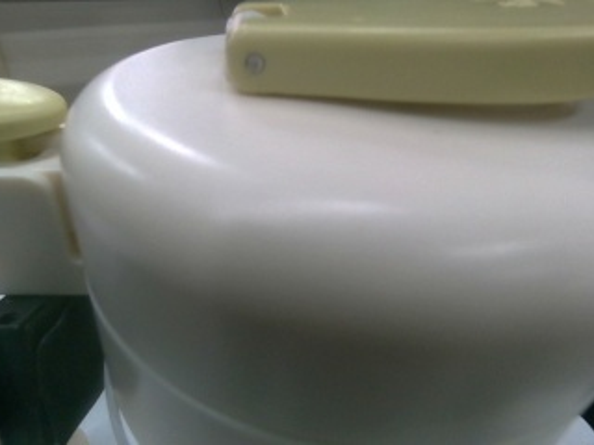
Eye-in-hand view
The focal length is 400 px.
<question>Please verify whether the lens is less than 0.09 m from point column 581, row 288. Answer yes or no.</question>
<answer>yes</answer>
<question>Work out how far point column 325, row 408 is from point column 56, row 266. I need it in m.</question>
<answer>0.047 m</answer>
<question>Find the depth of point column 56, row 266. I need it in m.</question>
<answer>0.063 m</answer>
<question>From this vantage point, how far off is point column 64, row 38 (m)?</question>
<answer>1.126 m</answer>
